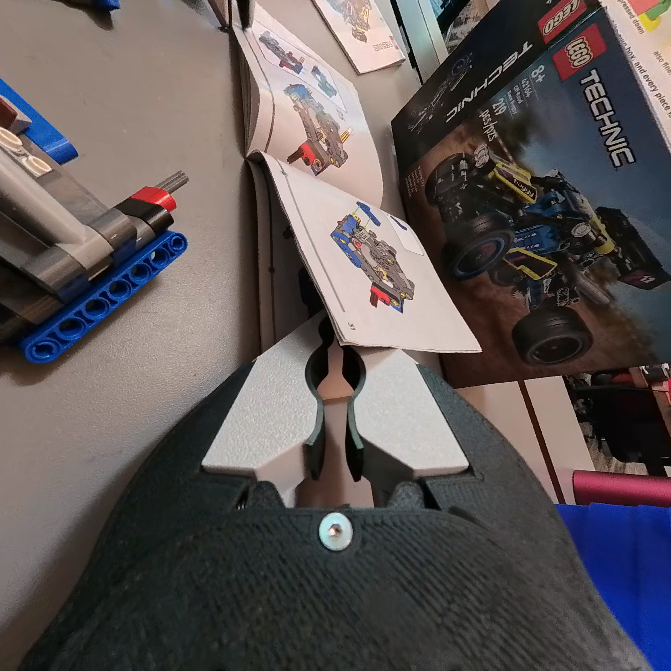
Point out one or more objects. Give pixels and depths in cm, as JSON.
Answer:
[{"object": "long blue holed beam", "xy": [105, 294], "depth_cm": 8.5}, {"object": "lifted booklet page", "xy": [363, 254], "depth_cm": 13.5}, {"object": "dark cardboard set box", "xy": [545, 199], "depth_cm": 17.0}]

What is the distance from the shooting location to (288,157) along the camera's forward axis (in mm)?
162

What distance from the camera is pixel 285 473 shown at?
0.069 meters

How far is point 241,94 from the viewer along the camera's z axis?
6.47 inches

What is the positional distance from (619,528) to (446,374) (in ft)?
0.456

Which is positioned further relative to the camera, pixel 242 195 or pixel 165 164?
pixel 242 195

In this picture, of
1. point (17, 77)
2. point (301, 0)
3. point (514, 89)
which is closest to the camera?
point (17, 77)

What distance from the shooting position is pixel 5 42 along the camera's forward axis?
10.0 centimetres

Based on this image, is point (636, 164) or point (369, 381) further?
point (636, 164)

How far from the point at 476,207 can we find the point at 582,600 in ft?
0.700

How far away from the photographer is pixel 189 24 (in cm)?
15.3

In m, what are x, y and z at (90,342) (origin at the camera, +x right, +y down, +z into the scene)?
(-0.082, 0.002, 0.094)

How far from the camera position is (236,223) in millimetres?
141

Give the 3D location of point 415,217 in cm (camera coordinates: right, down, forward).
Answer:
(6.8, -10.1, 24.0)

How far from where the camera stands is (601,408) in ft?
4.881

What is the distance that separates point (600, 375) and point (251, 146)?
2017 millimetres

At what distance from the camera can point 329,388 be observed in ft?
0.496

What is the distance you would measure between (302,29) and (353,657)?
0.339m
